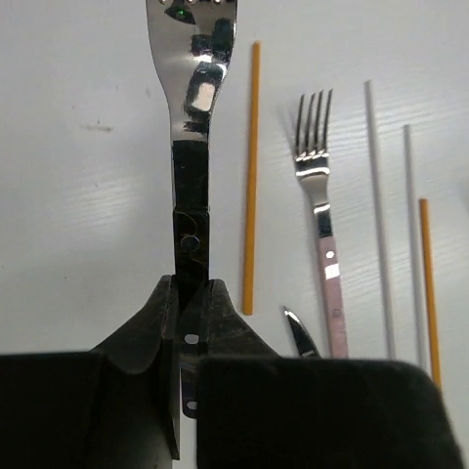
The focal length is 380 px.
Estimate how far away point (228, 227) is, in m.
0.27
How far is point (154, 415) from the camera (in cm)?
6.4
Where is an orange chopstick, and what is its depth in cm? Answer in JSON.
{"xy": [251, 185], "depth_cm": 26.6}
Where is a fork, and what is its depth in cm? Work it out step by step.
Pixel: (312, 146)
Edges: (311, 97), (324, 312)
Apparent span = √((324 - 311)² + (312 - 97)²) = 215 px
Real span ≈ 15.7 cm
Depth = focal length × real span / apparent span = 380 × 15.7 / 215 = 27.7 cm
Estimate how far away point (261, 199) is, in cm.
27.0
